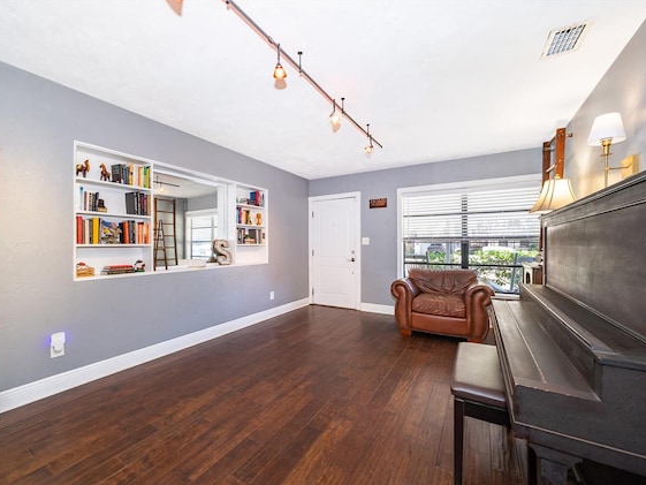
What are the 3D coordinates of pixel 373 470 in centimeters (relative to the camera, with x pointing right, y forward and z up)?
(27, 150, -124)

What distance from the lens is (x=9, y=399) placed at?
202 centimetres

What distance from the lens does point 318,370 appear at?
2.68 metres

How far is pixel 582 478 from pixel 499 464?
35cm

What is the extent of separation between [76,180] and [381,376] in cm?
326

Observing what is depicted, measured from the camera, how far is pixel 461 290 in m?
3.99

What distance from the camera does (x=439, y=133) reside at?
333 cm

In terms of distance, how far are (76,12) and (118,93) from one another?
0.92 meters

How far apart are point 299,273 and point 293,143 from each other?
252cm

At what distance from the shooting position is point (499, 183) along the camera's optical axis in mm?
4086

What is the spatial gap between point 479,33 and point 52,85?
3.25m

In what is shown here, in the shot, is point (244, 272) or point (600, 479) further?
point (244, 272)

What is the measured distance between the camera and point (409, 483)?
1.42 meters

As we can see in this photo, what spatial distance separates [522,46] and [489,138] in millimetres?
1800

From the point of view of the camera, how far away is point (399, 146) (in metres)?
3.78

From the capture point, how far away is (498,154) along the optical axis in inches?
161

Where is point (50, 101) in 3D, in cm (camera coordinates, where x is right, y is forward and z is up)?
(-223, 224, 115)

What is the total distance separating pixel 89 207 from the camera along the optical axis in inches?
100

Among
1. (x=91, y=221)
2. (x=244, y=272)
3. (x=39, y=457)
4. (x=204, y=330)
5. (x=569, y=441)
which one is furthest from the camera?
(x=244, y=272)

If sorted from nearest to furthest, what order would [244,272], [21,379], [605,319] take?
[605,319], [21,379], [244,272]

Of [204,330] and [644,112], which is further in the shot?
[204,330]

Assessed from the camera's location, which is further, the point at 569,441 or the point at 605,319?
the point at 605,319

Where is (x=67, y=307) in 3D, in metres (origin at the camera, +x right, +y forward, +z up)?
(-2.16, 2.32, -0.54)
